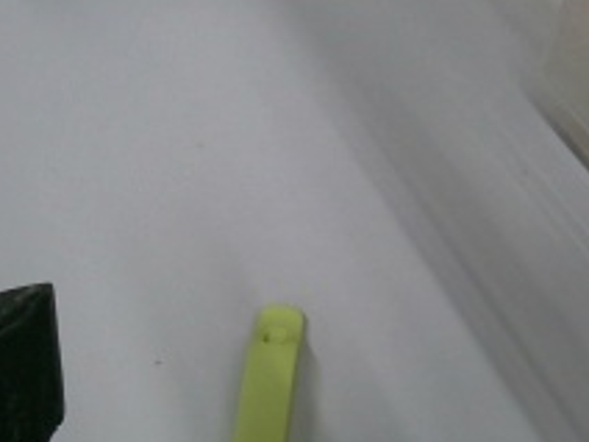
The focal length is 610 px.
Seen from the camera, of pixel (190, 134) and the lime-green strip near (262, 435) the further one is pixel (190, 134).
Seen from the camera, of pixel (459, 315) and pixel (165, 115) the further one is pixel (165, 115).
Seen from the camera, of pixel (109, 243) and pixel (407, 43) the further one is pixel (407, 43).
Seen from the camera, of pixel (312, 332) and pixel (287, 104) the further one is pixel (287, 104).
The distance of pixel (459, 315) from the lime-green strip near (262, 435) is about 6 cm.
